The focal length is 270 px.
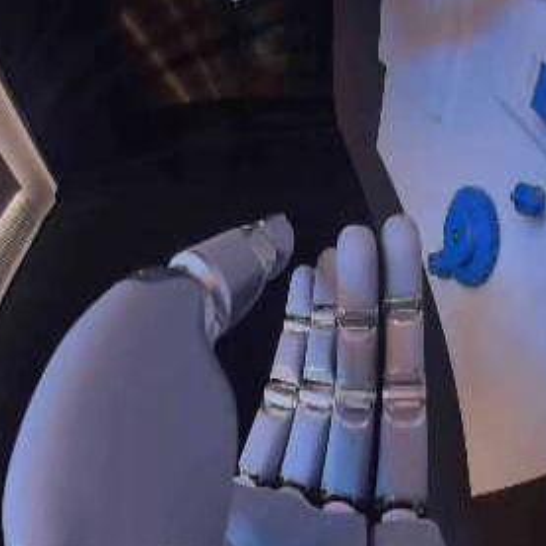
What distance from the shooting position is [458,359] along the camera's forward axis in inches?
8.30

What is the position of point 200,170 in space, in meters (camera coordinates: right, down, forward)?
(-0.286, -0.342, 1.045)

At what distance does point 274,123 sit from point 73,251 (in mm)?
981

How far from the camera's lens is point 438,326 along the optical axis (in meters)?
0.26

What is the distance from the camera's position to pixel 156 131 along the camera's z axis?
3.959 feet

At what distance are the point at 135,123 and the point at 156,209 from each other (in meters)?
0.53

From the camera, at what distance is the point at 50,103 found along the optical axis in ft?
3.48

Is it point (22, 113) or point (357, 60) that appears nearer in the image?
point (357, 60)

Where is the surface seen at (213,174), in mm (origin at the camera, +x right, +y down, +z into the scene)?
(-223, -315, 1017)

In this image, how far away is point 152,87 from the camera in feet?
3.48

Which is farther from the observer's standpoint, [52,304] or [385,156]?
[52,304]

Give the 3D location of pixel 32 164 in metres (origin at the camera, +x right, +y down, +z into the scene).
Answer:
(-1.341, -0.581, 1.108)

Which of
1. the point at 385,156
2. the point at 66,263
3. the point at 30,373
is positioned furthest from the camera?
the point at 66,263

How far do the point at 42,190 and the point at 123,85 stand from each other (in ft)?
2.26

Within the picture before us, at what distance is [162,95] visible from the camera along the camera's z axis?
109.0cm

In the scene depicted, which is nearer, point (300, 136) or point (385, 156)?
point (385, 156)

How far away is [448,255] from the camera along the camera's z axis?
0.675 feet

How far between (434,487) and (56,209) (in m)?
1.74

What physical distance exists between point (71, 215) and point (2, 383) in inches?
28.78

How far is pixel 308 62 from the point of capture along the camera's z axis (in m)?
0.96

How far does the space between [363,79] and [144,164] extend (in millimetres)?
1069

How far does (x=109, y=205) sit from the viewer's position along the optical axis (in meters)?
1.05

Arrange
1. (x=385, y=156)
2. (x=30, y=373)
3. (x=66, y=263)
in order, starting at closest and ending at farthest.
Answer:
(x=385, y=156)
(x=30, y=373)
(x=66, y=263)
